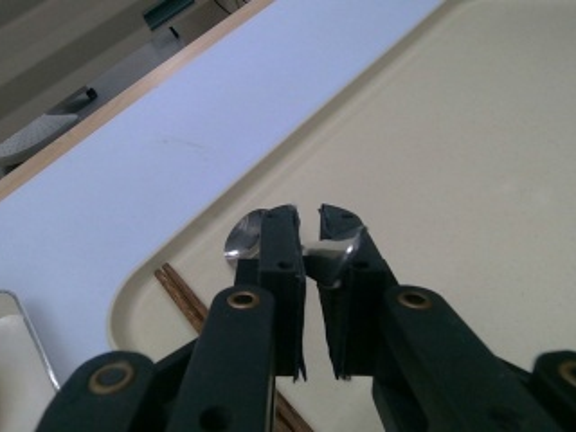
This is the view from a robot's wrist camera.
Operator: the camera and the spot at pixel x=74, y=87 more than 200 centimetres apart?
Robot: No
